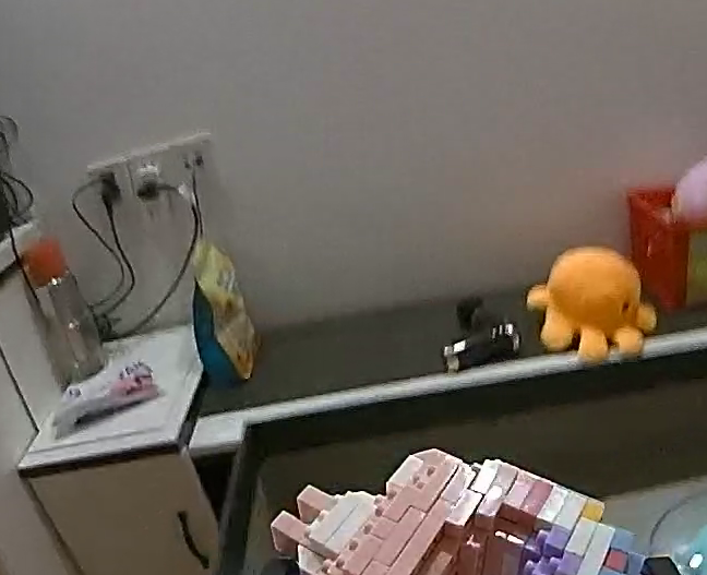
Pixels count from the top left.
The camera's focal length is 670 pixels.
Of the surface at (181, 327) and the surface at (102, 519), is the latter farther from the camera?
No

How far from the camera would you say the surface at (106, 395) is? Round it.
41 in

What's the distance from my viewpoint to the surface at (237, 42)? Round it.
43 in

From the viewpoint of this shot, is the surface at (350, 48) under 30 in away?
No

The surface at (100, 420): more than 20 in from the lens or not?
Yes

Between the surface at (106, 395) and the surface at (237, 42), what's the distance? Round it.
25 in

